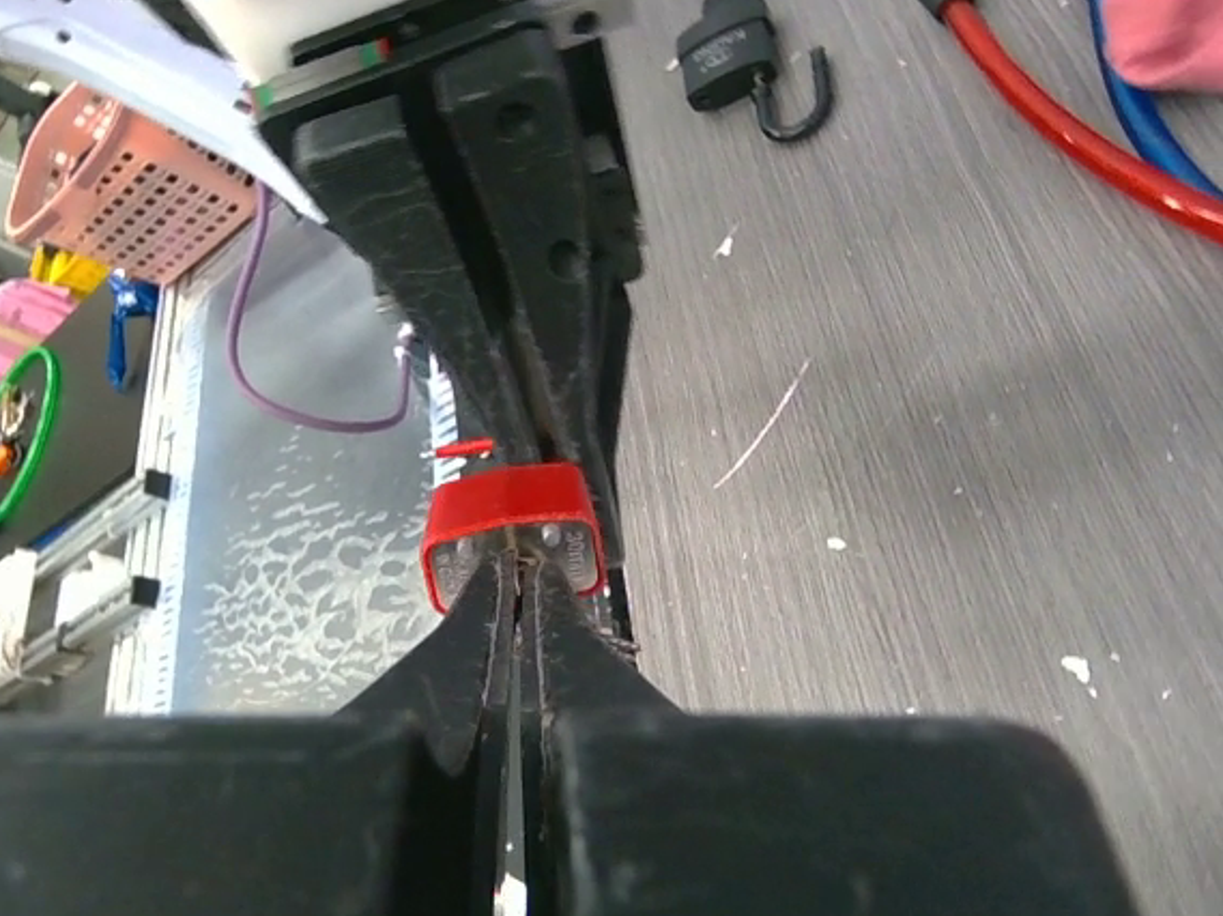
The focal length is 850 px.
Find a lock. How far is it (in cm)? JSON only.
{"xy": [727, 48], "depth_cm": 49.1}
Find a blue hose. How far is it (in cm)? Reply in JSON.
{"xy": [1157, 145], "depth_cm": 33.6}
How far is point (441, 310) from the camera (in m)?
0.185
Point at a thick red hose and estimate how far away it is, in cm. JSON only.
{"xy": [1071, 134], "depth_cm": 35.2}
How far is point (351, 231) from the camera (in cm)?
17.1
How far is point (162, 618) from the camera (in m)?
0.782
